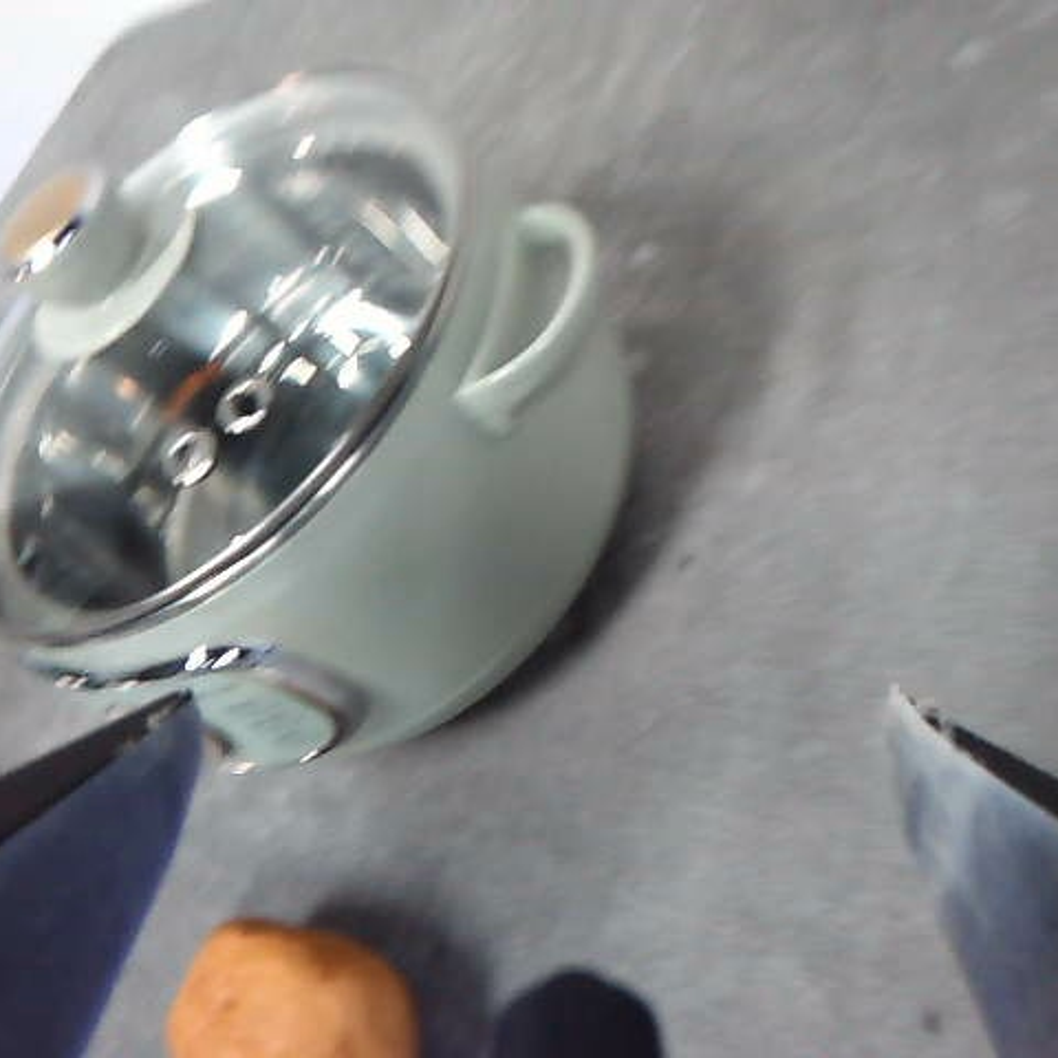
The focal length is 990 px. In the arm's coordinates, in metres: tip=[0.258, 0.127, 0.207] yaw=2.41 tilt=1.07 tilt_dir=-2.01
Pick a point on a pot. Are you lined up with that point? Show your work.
Pot: pixel (206, 497)
Going straight down, the gripper lands at: (878, 991)
Offset right in the image ≈ -0.250 m
Offset up in the image ≈ 0.214 m
Image right, in the arm's axes = (cos(yaw), sin(yaw)) = (cos(2.41), sin(2.41)) = (-0.744, 0.668)
Image up, in the arm's axes = (-sin(yaw), cos(yaw)) = (-0.668, -0.744)
Move = offset right × image right + offset up × image up = -0.250 × (-0.744, 0.668) + 0.214 × (-0.668, -0.744) = (0.043, -0.326) m
Goal = tip + move = (0.258, 0.127) + (0.043, -0.326) = (0.301, -0.199) m
Distance to move = √(0.043² + (-0.326)²) = 0.329 m
Lined up (within 0.02 m)? 0.329 ≥ 0.02, so no
